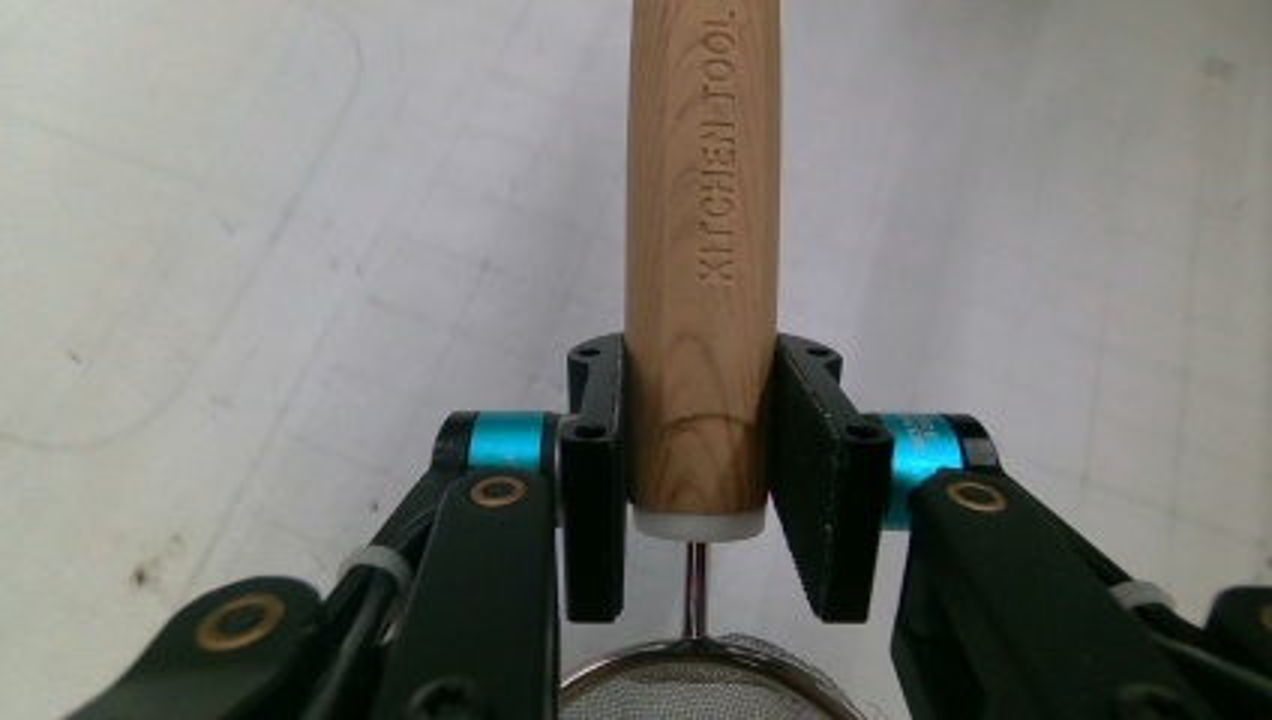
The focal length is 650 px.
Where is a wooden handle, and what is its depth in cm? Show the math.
Location: (703, 154)
Edges: (629, 269), (776, 272)
Apparent size = √((776 − 629)² + (272 − 269)²) = 147 px
Actual size ≈ 1.9 cm
Distance from the camera = focal length × actual size / apparent size = 650 × 1.9 / 147 = 8.4 cm
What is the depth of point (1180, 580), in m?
0.163
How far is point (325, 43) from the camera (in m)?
0.194
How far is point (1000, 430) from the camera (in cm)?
17.2
